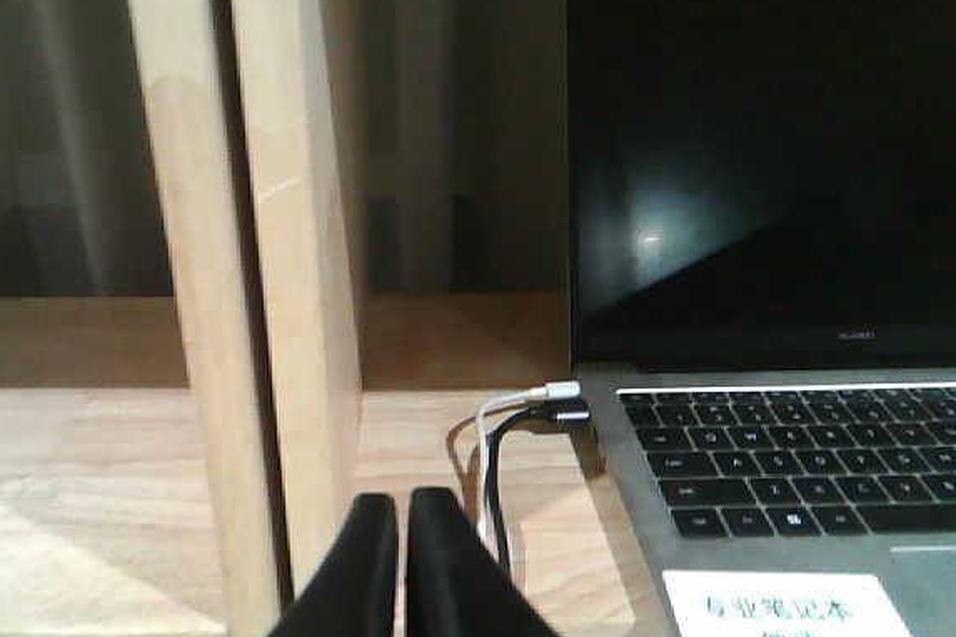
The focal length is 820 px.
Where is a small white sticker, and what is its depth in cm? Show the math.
Position in the image: (758, 627)
Endpoints: (680, 627), (908, 632)
Size in pixels = √((908 − 680)² + (632 − 627)²) = 228 px
True size ≈ 7.9 cm
Depth = focal length × true size ÷ size in pixels = 820 × 7.9 ÷ 228 = 28.4 cm
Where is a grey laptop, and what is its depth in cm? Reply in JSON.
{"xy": [764, 122], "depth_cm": 43.7}
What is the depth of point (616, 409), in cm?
41.2
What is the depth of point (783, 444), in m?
0.384
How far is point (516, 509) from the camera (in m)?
0.367
